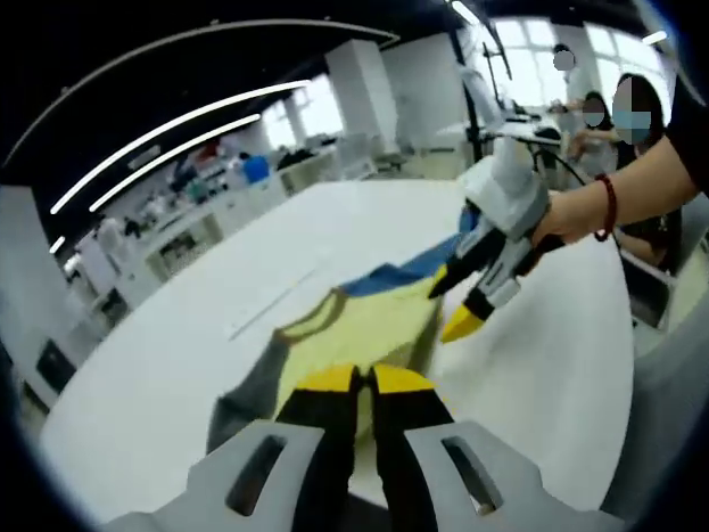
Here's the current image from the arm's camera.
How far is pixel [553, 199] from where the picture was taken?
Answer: Roughly 16.8 centimeters.
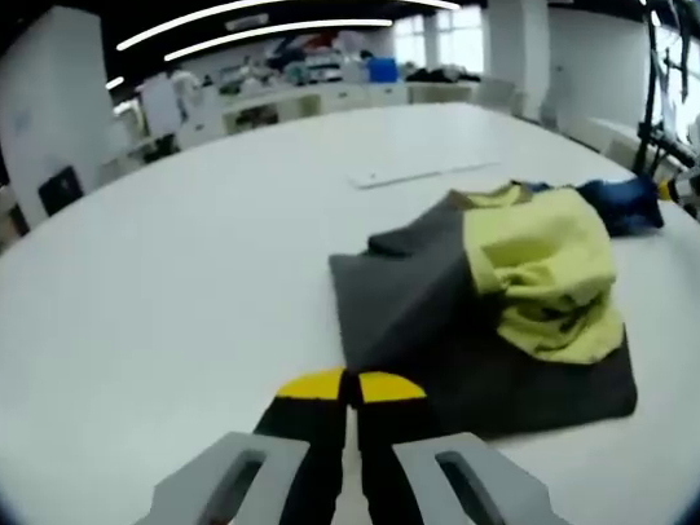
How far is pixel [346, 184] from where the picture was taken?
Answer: Roughly 37.1 centimeters.
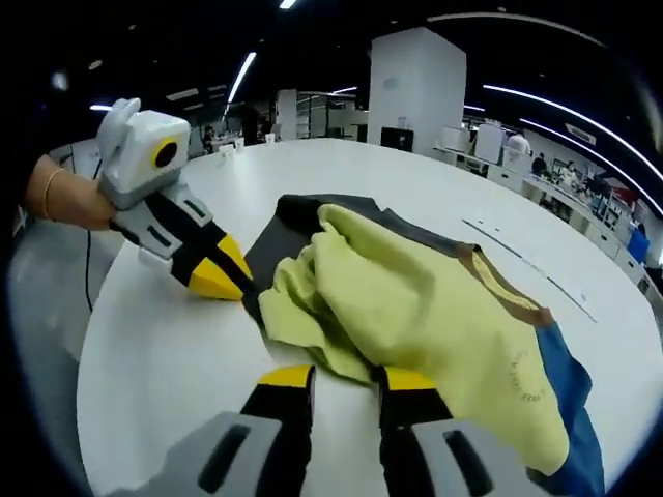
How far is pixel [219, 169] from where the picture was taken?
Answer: Roughly 64.5 centimeters.
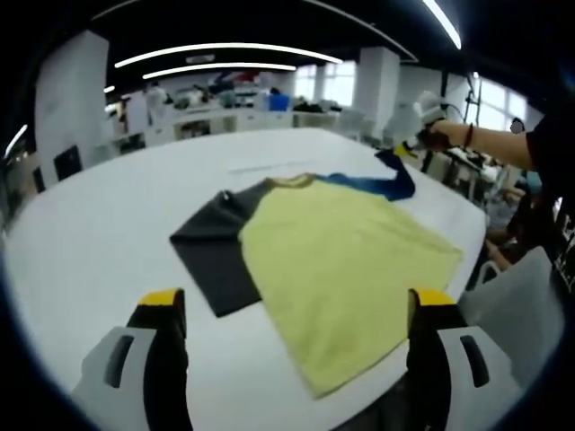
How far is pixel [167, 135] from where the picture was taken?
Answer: Roughly 169.3 centimeters.
